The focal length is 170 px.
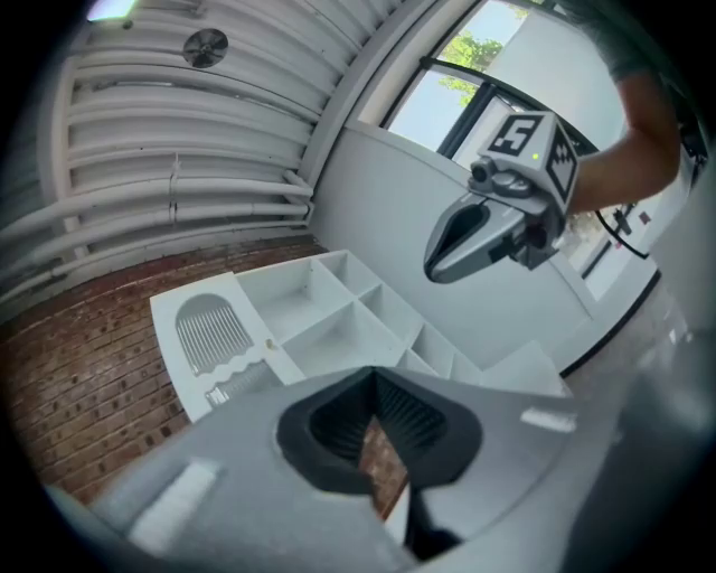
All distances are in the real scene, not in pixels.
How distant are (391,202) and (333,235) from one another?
23.97 inches

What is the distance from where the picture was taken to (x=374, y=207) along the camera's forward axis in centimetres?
123.5

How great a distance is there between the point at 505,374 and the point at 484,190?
3.431 feet

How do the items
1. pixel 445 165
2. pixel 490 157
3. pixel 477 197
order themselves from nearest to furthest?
pixel 490 157
pixel 477 197
pixel 445 165

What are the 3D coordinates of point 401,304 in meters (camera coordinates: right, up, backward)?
(0.228, -0.123, -1.005)

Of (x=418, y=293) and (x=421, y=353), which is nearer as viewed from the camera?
(x=421, y=353)

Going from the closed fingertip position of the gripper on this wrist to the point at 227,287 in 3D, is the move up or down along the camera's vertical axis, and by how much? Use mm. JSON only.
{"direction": "up", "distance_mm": 45}

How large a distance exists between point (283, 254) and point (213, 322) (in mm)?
871

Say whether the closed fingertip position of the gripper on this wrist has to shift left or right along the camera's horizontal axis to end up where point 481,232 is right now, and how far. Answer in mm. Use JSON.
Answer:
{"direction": "right", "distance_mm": 104}

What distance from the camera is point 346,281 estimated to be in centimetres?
114.0

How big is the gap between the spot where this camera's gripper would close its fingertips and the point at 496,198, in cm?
19.1

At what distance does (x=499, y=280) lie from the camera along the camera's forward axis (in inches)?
35.74

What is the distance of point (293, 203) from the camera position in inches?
52.29

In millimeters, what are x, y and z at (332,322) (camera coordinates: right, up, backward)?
(-146, -183, -786)

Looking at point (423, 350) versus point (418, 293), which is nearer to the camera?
point (423, 350)

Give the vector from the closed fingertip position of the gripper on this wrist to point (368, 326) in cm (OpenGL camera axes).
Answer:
(1.7, -14.5, -67.9)

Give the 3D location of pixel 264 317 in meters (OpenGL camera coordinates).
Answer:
(-0.484, -0.160, -0.750)

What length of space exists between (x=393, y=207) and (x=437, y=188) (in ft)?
1.109

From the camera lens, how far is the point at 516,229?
118 millimetres

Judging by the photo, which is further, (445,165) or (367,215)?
(367,215)

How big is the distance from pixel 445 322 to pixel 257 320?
1182mm

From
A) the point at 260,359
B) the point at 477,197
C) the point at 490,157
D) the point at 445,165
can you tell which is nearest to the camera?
the point at 490,157

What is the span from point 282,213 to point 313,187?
0.476 m

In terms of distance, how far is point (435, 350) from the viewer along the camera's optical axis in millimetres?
929

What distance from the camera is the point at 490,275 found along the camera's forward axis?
3.063 ft

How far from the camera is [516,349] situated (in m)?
0.913

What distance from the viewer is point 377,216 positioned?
1240 millimetres
